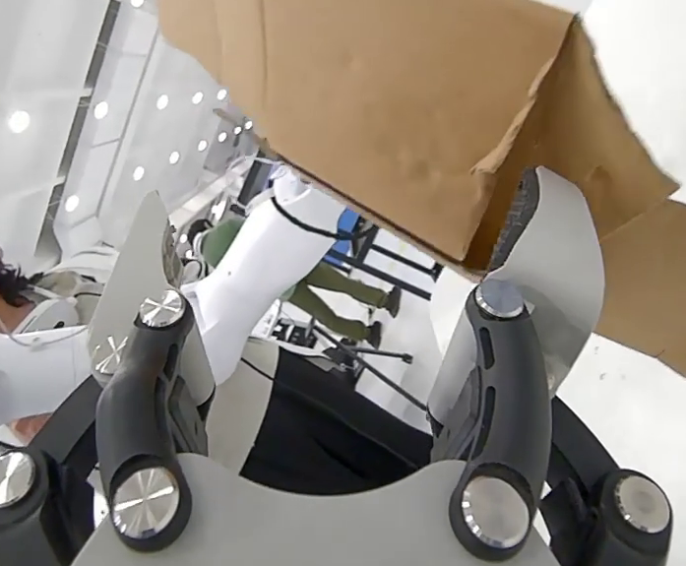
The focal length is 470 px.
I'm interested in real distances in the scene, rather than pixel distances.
What's the as-the-crow-flies distance from the spot at pixel (433, 494) to the spot at pixel (422, 145)? A rough figure will do.
=> 0.09 metres
What's the camera's distance to the spot at pixel (500, 127)? A rough figure will do.
=> 0.12 metres
How far is the spot at pixel (22, 141) to the carton at pixel (381, 69)? A rough figure will do.
=> 4.61 metres
What's the depth to the spot at pixel (422, 145)? A rough figure will do.
=> 0.13 metres
Compare the depth of the spot at pixel (22, 141) and the carton at pixel (381, 69). Which is farther?
=> the spot at pixel (22, 141)
What's the depth to the spot at pixel (104, 33)? A rough figure will do.
=> 3.99 metres
is the camera less than 0.1 metres away from the spot at pixel (629, 439)
Answer yes or no.
=> no
I want to know how far the spot at pixel (204, 147) is from the camera. A rough figure will do.
=> 5.75 metres
